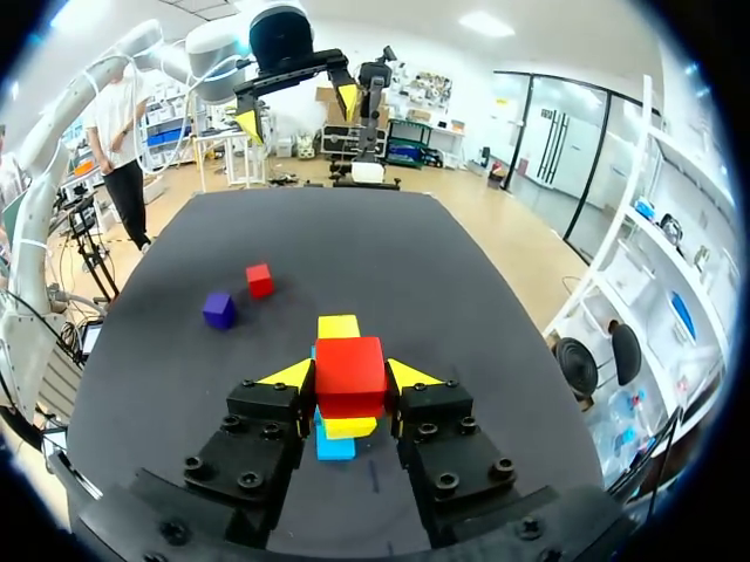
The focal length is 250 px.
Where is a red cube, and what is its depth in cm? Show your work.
Location: (259, 274)
Edge pixels: (256, 266), (263, 297)
Apparent span = sqrt((263 - 256)^2 + (297 - 266)^2) = 32 px
Physical span: about 4.2 cm
Distance = focal length * physical span / apparent span = 250 * 4.2 / 32 = 32.8 cm
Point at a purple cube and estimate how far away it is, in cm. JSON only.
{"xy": [219, 313], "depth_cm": 24.9}
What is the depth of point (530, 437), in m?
0.184
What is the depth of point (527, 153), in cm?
300.3
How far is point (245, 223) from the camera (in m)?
0.454
